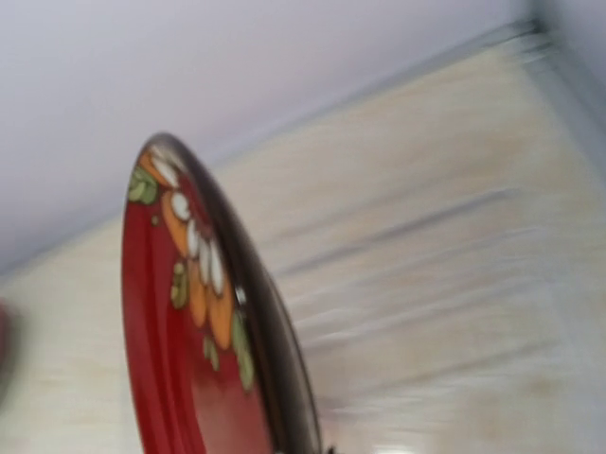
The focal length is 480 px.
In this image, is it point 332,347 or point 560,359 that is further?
point 332,347

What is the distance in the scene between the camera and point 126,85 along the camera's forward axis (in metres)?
0.529

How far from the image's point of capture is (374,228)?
1.464ft

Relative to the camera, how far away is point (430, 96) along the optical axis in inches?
19.47

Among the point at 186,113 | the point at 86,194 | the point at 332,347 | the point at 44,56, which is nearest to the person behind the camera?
the point at 332,347

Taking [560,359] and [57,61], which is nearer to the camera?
[560,359]

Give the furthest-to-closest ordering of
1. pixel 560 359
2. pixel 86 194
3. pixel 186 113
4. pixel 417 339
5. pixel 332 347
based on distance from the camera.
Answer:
1. pixel 86 194
2. pixel 186 113
3. pixel 332 347
4. pixel 417 339
5. pixel 560 359

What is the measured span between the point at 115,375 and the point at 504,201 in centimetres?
44.7

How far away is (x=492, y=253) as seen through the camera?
1.238 feet

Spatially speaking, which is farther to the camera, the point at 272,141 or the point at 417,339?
the point at 272,141

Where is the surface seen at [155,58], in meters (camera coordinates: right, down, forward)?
(-0.158, -0.187, 0.505)

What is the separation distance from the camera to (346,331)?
409 mm

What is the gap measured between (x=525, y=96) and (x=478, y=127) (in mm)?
57

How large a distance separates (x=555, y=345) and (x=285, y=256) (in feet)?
0.860

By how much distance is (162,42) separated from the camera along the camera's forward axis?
491 mm

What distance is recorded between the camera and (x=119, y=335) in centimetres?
54.5

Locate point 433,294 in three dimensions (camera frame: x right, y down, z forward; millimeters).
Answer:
(110, 55, 386)

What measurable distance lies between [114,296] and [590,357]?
52.0 cm

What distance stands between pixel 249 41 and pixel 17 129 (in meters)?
0.315

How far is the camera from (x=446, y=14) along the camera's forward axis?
0.504 metres

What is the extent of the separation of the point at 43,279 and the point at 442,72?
63.3 cm

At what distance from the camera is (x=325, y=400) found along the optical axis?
0.385m

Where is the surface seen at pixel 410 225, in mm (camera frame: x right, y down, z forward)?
(101, -1, 429)
